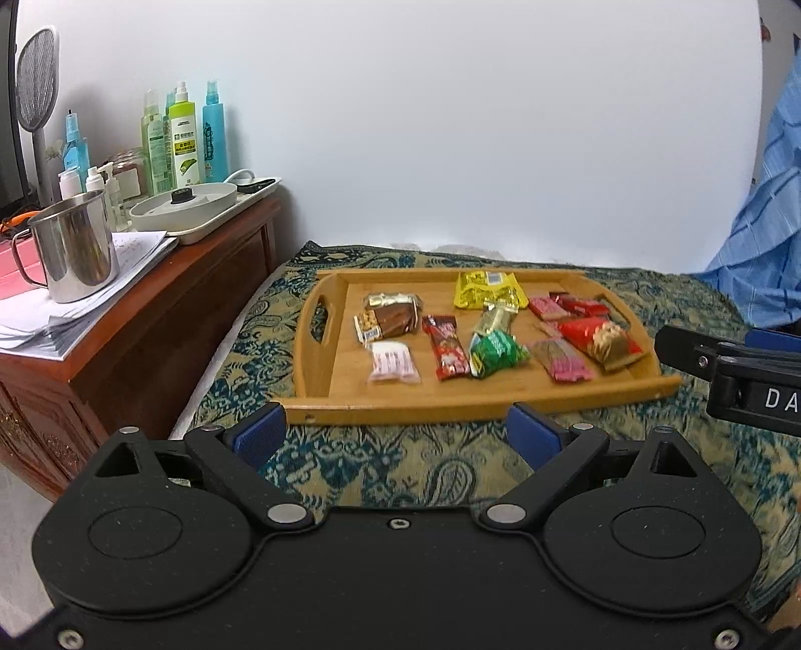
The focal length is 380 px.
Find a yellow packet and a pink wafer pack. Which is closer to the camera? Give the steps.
Yellow packet: pixel (484, 290), depth ≈ 44.2 cm
Pink wafer pack: pixel (563, 361), depth ≈ 31.0 cm
Depths: 31.0 < 44.2
Answer: pink wafer pack
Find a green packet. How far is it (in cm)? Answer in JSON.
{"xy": [497, 353], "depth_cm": 31.6}
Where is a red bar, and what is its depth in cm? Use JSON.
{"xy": [447, 346], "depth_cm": 34.4}
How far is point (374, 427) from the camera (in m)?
0.291
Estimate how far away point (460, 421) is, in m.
0.289
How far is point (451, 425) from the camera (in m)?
0.290
